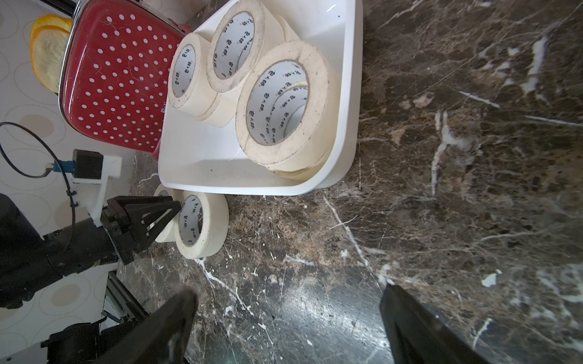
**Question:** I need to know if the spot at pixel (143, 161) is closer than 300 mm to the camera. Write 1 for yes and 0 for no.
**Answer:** 0

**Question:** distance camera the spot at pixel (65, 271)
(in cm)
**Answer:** 27.5 cm.

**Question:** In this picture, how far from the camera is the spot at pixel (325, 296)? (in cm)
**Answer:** 22.6 cm.

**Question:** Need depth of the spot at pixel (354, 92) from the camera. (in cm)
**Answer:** 18.2 cm.

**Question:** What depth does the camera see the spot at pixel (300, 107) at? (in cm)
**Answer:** 27.2 cm.

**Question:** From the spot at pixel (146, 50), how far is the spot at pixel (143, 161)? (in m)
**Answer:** 0.361 m.

